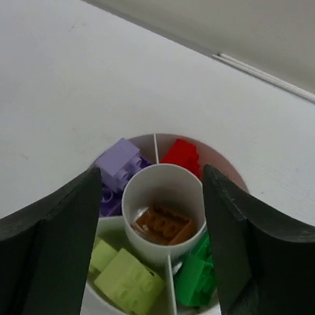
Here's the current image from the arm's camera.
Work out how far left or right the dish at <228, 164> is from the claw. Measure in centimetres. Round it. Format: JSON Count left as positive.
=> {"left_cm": -6}
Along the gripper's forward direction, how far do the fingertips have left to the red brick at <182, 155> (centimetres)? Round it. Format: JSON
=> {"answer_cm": 7}
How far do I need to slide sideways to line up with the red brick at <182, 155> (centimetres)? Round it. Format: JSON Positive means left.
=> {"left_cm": -2}
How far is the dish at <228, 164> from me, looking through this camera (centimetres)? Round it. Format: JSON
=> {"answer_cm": 27}
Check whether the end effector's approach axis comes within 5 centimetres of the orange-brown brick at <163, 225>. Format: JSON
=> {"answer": false}
